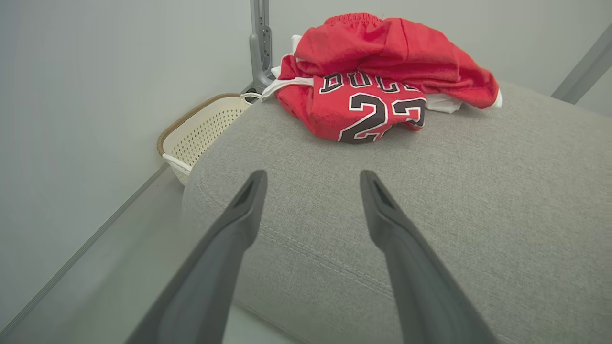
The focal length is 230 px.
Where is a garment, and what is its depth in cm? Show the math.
Pixel: (377, 76)
Endpoints: (277, 98), (463, 51)
Span in the image = √((463 − 277)² + (98 − 51)²) = 192 px
Physical span ≈ 24.3 cm
Depth = focal length × physical span / span in the image = 230 × 24.3 / 192 = 29.1 cm
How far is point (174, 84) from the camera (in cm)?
54.5
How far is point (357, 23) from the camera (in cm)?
28.9
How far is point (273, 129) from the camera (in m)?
0.294
